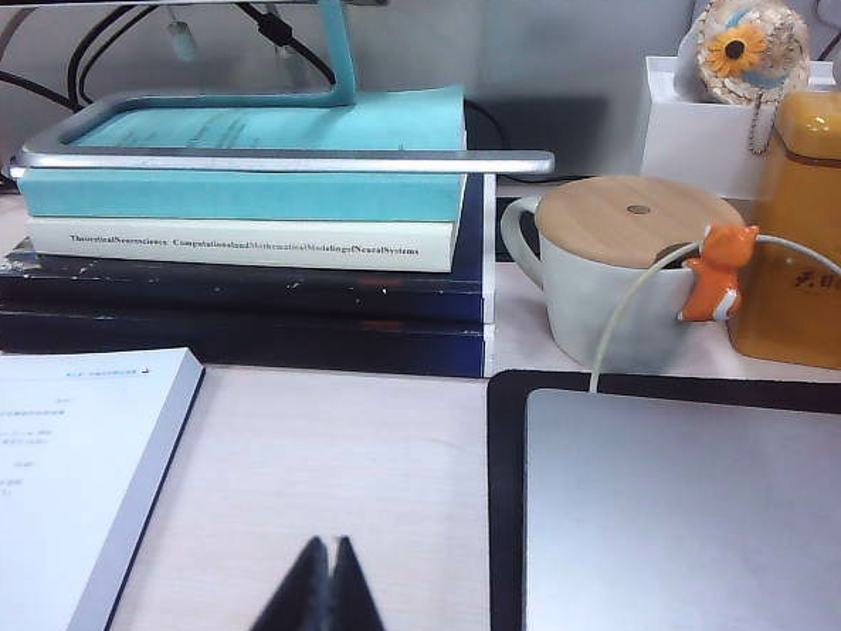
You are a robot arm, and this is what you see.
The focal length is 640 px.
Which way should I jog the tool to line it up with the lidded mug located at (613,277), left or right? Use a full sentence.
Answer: The lateral correction needed for the lidded mug located at (613,277) is to the right.
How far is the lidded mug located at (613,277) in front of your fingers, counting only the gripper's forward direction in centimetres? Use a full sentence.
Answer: Projected onto the approach axis, the distance from the fingertips to the lidded mug located at (613,277) comes to 21.0 cm.
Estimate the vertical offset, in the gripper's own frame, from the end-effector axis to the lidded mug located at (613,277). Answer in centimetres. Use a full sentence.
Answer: The gripper's vertical error to the lidded mug located at (613,277), expressed in its own frame, is 7.4 cm down.
